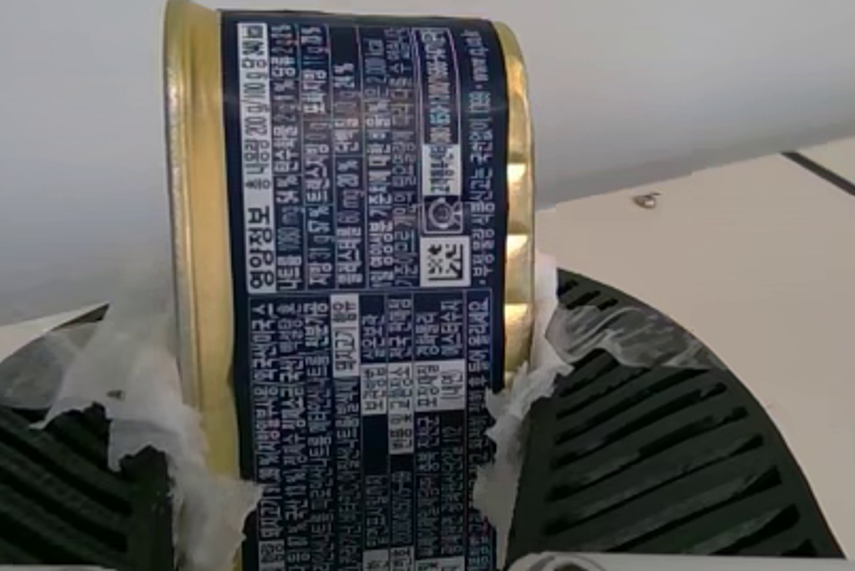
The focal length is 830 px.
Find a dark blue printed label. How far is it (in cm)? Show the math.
Position in the image: (365, 122)
Endpoints: (236, 320), (501, 311)
Span in the image = sqrt((501 - 236)**2 + (320 - 311)**2) = 265 px
Actual span ~ 3.4 cm
Distance = focal length * actual span / span in the image = 830 * 3.4 / 265 = 10.6 cm
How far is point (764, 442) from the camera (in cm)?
9.2
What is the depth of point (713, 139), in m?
0.607
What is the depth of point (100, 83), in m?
0.363
